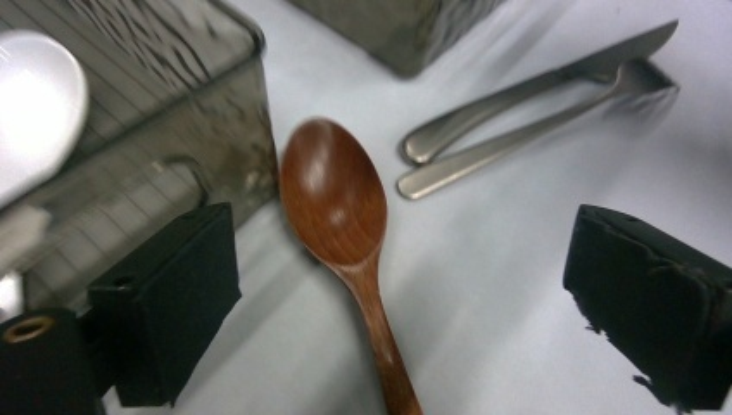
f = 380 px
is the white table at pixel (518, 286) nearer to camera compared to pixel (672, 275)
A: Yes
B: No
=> B: No
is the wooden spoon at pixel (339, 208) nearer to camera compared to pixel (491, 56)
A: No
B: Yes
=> B: Yes
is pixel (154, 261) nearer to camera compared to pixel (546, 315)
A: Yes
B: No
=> A: Yes
